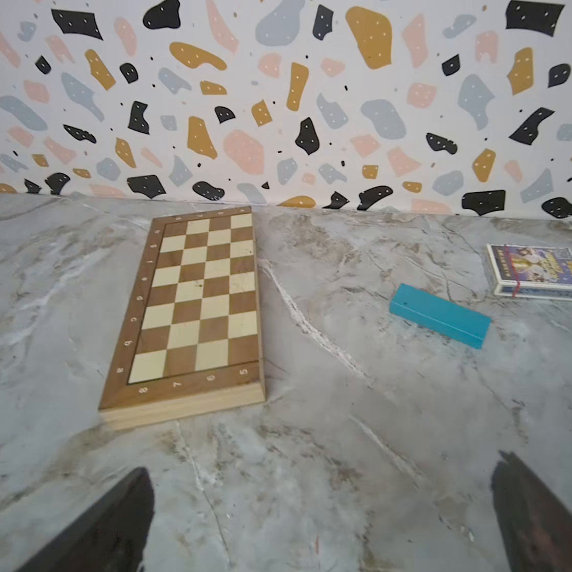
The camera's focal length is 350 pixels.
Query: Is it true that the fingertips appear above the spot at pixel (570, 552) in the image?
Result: yes
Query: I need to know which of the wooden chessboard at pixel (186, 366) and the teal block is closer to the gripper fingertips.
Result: wooden chessboard
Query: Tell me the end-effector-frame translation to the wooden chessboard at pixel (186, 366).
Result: 4.4 inches to the left, 3.4 inches down and 6.2 inches forward
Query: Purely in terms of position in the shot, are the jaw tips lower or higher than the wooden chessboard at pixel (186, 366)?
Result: lower
